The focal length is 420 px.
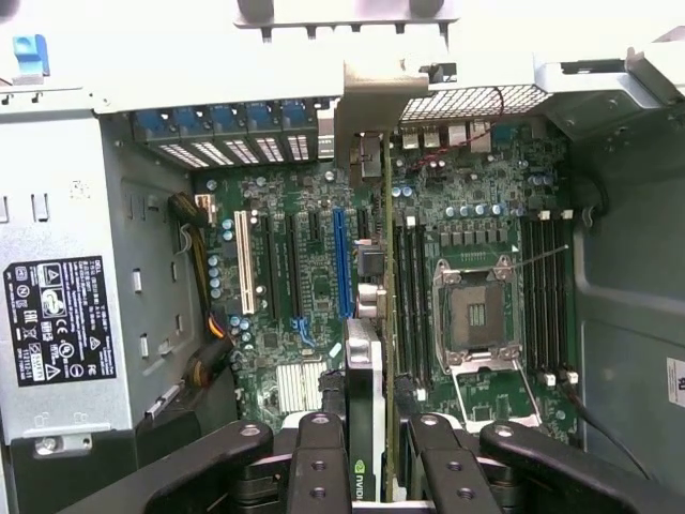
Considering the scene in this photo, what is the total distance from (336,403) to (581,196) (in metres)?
0.323

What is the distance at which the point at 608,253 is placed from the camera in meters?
0.334

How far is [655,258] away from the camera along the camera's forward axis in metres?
0.284

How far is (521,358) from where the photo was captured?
0.376m

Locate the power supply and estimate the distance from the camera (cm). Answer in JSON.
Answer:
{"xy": [64, 320], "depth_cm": 21.5}

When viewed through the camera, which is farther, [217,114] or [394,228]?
[394,228]

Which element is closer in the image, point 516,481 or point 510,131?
point 516,481

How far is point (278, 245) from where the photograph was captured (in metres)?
0.361

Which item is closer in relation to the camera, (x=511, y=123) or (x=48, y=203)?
(x=48, y=203)

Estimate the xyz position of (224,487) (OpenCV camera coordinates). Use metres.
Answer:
(-0.026, 0.049, 0.092)

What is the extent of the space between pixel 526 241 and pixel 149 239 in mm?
301

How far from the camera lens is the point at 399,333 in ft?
1.205

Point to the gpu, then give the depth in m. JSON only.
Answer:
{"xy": [363, 365], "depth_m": 0.130}

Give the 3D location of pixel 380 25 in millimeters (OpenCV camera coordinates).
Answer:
(35, -212, 375)

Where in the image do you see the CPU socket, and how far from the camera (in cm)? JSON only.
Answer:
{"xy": [470, 312], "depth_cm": 37.1}

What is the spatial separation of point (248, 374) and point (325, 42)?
0.988 ft

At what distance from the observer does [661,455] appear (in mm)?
290

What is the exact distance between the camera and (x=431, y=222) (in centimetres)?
36.6

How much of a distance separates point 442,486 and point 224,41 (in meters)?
0.394

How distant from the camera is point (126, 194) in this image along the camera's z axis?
23.5 cm
